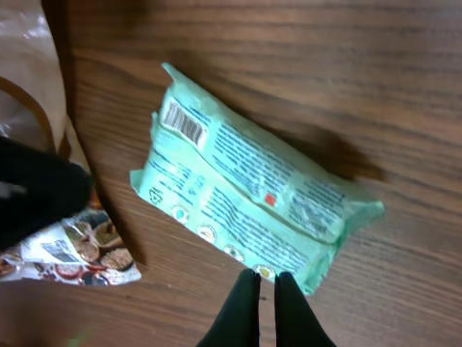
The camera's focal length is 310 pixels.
Considering only the image's vertical axis, to reach the green packet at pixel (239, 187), which way does the black-and-white barcode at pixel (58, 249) need to move?
Answer:
up
The green packet doesn't move. Which way, right or left, does the black-and-white barcode need to travel in the image to reach it?
Answer:
right
